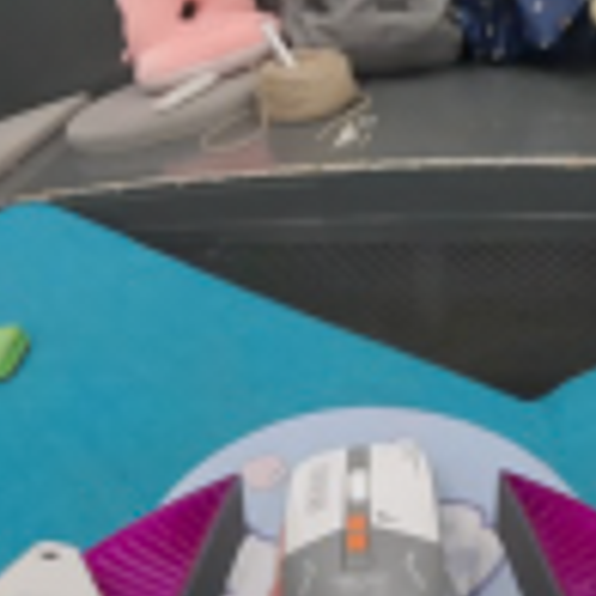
**How far apart are the spot at pixel (118, 100) and the spot at pixel (94, 155) in real space, point to point?**
0.236 meters

**What's the camera depth reading for the spot at pixel (167, 459)?**
0.273 meters

**The spot at pixel (380, 398) or the spot at pixel (234, 27): which one is nearer the camera?**
The spot at pixel (380, 398)

**What's the camera depth reading for the spot at pixel (440, 21)?**
0.755 meters

**From this vantage point, how far off is the spot at pixel (94, 155)?**
0.809 meters

**Who is nearer to the camera, the spot at pixel (118, 100) or the spot at pixel (519, 94)?**
The spot at pixel (519, 94)

**Based on this photo, what's the distance between the spot at pixel (167, 459) and the spot at pixel (519, 94)?**
0.682 meters

